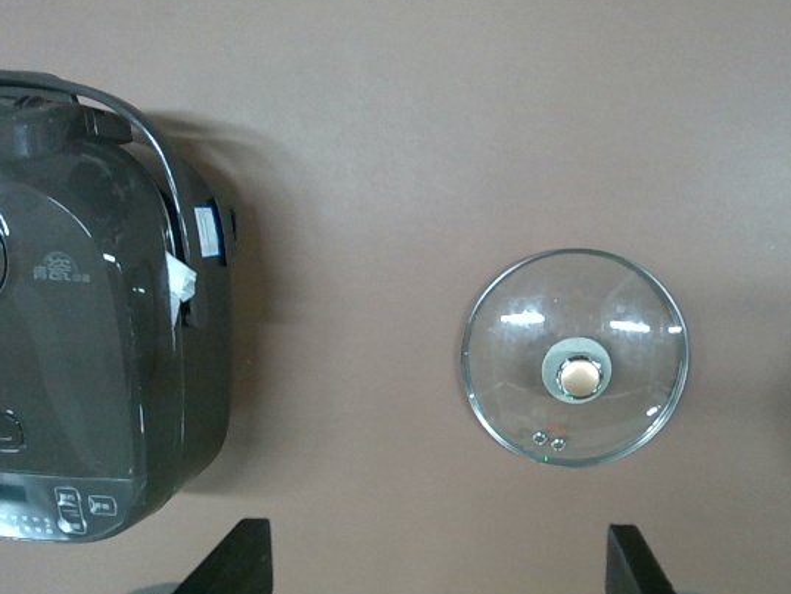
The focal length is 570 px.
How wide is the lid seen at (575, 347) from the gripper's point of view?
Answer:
Approximately 0.240 meters.
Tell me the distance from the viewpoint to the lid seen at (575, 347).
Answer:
Approximately 0.576 meters.
